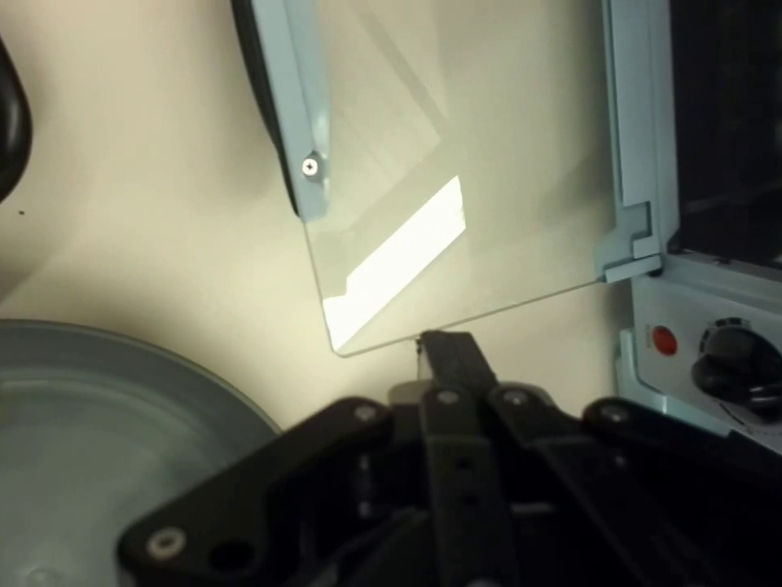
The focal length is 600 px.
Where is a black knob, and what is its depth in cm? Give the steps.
Position in the image: (745, 374)
Opposite edges: (734, 404), (766, 339)
Apparent size = sqrt((766 - 734)^2 + (404 - 339)^2) = 72 px
True size: about 2.7 cm
Depth = focal length * true size / apparent size = 600 * 2.7 / 72 = 22.5 cm
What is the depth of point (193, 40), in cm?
23.1
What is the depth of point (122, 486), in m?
0.26
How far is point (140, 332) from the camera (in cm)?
25.5
